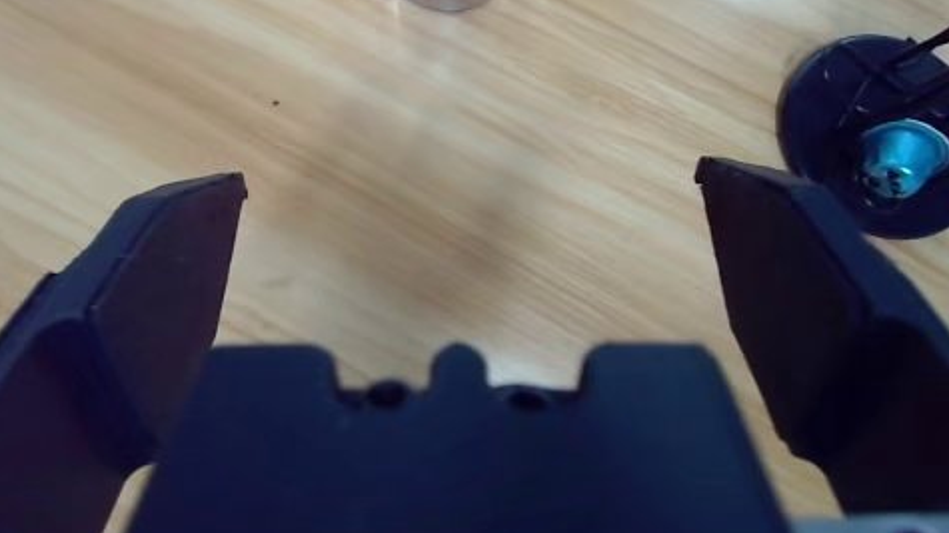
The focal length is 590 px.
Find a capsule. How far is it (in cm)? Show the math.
Position in the image: (898, 154)
Edges: (871, 128), (925, 185)
Apparent span = √((925 - 871)² + (185 - 128)²) = 79 px
Actual span ≈ 3.4 cm
Distance = focal length × actual span / apparent span = 590 × 3.4 / 79 = 25.4 cm
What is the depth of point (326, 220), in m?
0.290
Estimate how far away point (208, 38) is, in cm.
30.8
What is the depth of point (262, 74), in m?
0.305
